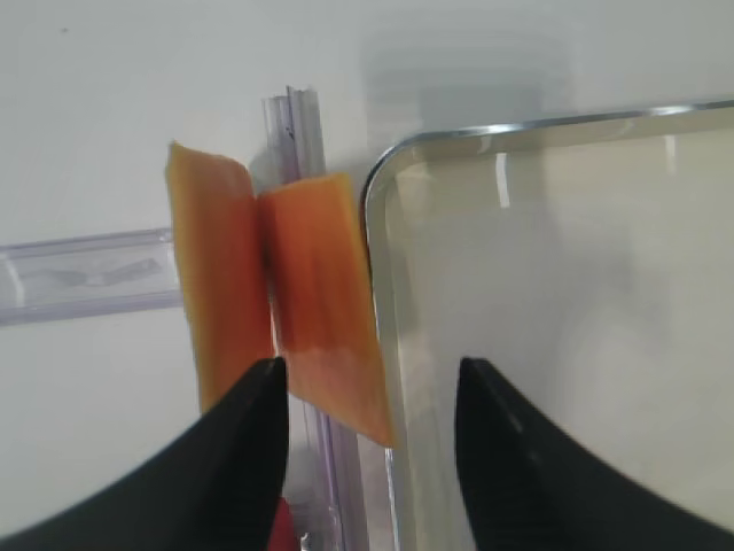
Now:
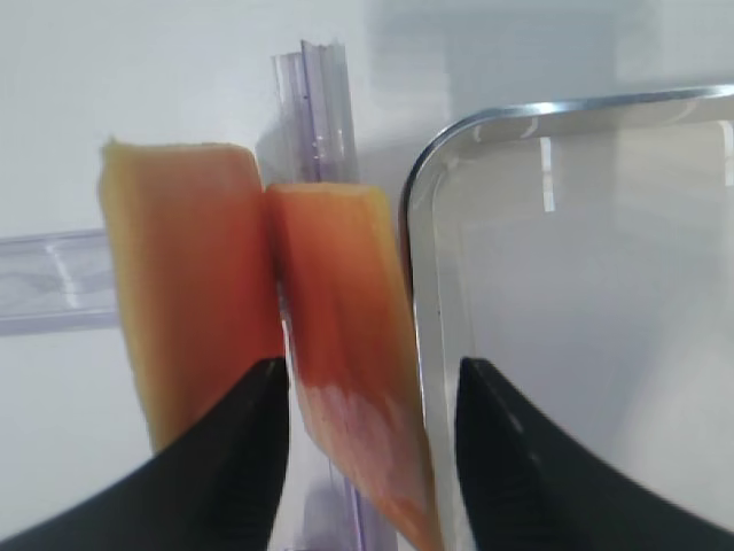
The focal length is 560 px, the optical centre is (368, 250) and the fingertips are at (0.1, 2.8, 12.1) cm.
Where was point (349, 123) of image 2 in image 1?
[320, 147]
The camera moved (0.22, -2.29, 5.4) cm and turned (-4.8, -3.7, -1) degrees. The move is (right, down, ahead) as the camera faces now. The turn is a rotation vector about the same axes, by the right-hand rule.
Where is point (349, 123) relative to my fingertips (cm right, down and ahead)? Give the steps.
Same point in image 1: (320, 147)
Lens distortion: small
Without the rotation = (320, 147) rotated by (4.8, 3.7, 1) degrees = (358, 98)
Parallax in y = 98 - 123 = -25 px
Pixels from centre = 98 - 250 = -152 px
Depth = (focal length * move down - pixels from centre * move ahead) / parallax = (560 * (-2.29) - (-152) * 5.4) / (-25) = (-1282.4 - (-820.8)) / (-25) = -461.6 / (-25) = 18.5 cm
Right of the camera = (x - centre x) * depth / focal length = (349 - 368) * 18.5 / 560 = -0.6 cm
Down from the camera = (y - centre y) * depth / focal length = (123 - 250) * 18.5 / 560 = -4.2 cm
From the fingertips = (right, down, depth) - fingertips = (-0.6, -4.2, 18.5) - (0.1, 2.8, 12.1) = (-0.7, -7.0, 6.4) cm
Between the fingers? no
